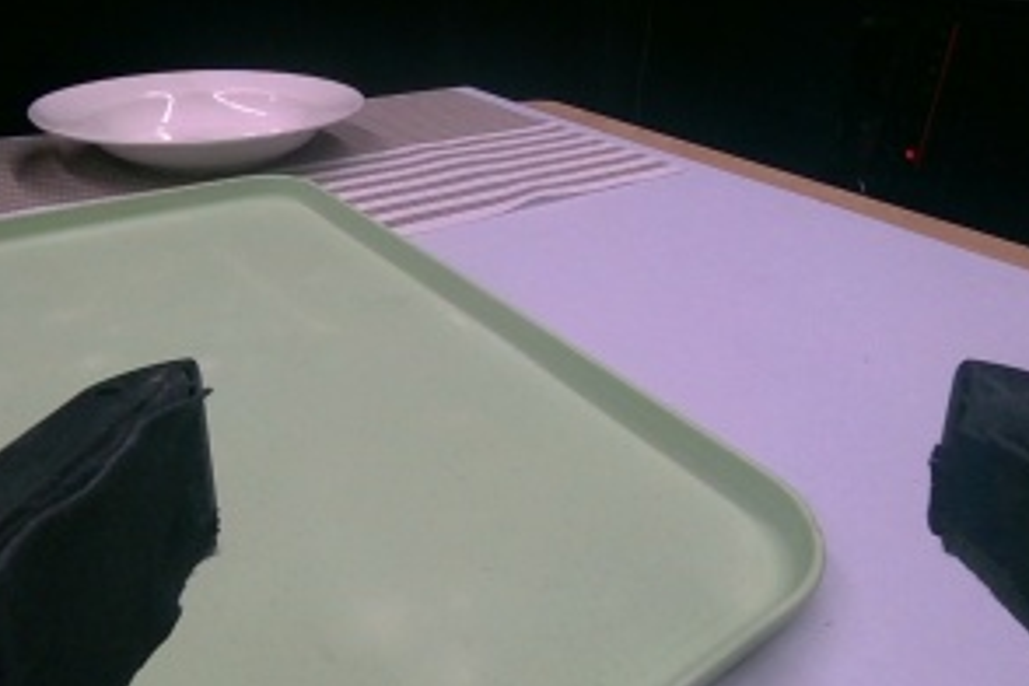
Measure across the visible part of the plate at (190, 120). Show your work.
Real size ≈ 19.0 cm
Edge pixels: (33, 120), (341, 120)
Apparent size = 341 - 33 = 308 px
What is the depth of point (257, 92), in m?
0.599
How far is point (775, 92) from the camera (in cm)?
116.6
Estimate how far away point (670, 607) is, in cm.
19.2
